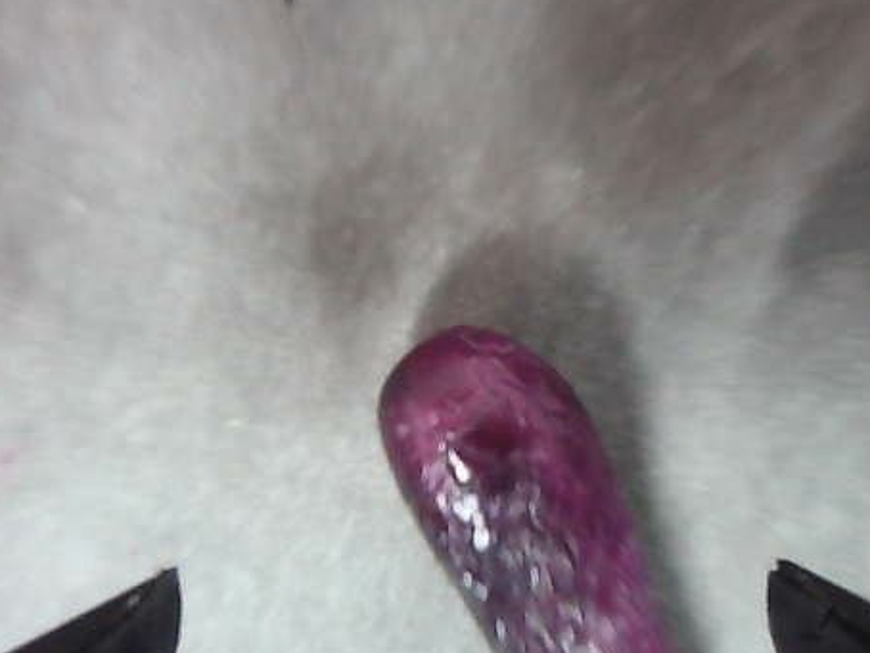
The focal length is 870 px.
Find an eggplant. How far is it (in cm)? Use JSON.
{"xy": [531, 571], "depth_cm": 16.2}
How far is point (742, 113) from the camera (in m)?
0.185
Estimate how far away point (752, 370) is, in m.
0.197
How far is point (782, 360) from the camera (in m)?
0.198
